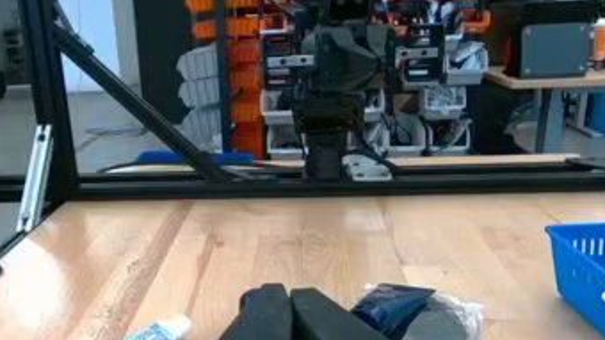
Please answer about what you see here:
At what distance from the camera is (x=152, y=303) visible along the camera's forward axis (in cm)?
48.9

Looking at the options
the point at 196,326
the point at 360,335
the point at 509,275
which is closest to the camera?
the point at 360,335

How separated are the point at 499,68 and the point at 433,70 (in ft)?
0.766

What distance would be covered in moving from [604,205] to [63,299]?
609 mm

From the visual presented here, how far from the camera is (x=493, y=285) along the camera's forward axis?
525 millimetres

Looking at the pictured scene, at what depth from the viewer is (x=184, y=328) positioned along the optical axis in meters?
0.430

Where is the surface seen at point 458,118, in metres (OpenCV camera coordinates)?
(0.596, -0.197, 2.367)

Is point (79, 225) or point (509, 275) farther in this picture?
point (79, 225)

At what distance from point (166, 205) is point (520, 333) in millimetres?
447

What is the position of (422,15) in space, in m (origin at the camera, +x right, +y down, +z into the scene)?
(0.418, -0.548, 2.168)

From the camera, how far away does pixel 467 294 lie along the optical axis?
1.677 feet

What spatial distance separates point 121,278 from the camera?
1.755ft

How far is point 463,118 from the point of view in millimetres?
2379

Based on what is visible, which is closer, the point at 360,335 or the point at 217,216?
the point at 360,335

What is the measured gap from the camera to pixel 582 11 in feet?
6.926

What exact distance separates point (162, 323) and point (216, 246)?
0.597 feet

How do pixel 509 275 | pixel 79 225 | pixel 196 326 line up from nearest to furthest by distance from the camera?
pixel 196 326
pixel 509 275
pixel 79 225

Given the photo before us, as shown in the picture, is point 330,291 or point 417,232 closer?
point 330,291

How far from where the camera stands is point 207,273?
54.4 centimetres

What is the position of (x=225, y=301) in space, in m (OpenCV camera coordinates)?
(-0.068, 0.115, 0.494)

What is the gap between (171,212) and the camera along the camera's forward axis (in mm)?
709

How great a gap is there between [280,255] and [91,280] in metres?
0.189

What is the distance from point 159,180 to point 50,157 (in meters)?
0.148
